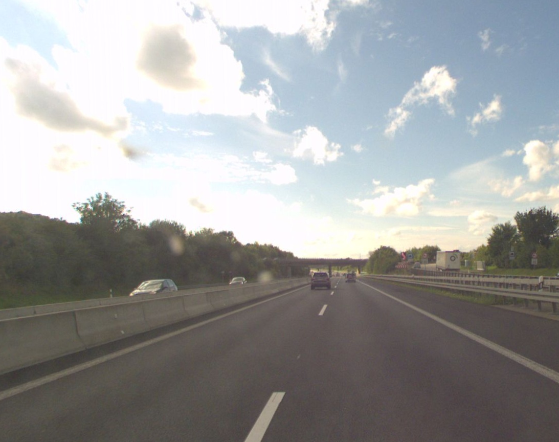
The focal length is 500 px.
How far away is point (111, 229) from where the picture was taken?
5771cm

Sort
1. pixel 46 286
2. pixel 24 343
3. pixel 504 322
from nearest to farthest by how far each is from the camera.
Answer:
pixel 24 343, pixel 504 322, pixel 46 286

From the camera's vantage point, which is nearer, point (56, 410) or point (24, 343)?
point (56, 410)

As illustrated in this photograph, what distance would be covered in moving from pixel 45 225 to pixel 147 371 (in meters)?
50.0

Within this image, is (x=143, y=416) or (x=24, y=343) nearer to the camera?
(x=143, y=416)

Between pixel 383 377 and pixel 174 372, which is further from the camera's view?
pixel 174 372

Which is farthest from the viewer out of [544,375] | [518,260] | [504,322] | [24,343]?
[518,260]

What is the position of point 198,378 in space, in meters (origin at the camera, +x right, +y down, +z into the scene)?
(-1.16, 2.33, 7.43)

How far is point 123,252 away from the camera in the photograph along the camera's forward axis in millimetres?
58188

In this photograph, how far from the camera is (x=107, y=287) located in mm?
55875

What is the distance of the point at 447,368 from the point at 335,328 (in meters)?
6.12

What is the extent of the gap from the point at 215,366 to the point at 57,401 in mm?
2521

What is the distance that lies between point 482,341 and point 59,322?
28.3ft

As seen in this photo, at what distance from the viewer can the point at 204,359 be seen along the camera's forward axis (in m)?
9.10

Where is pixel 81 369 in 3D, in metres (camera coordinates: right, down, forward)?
(-3.18, 2.43, 8.48)

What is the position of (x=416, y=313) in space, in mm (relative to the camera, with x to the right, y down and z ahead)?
(4992, 3307, 17098)

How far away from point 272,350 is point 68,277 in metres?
43.8

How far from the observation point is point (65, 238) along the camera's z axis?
165 feet

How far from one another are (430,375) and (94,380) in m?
4.97

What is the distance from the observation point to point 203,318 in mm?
17492

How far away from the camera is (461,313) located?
55.2ft

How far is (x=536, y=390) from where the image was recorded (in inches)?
224

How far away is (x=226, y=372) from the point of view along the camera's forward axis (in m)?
7.88
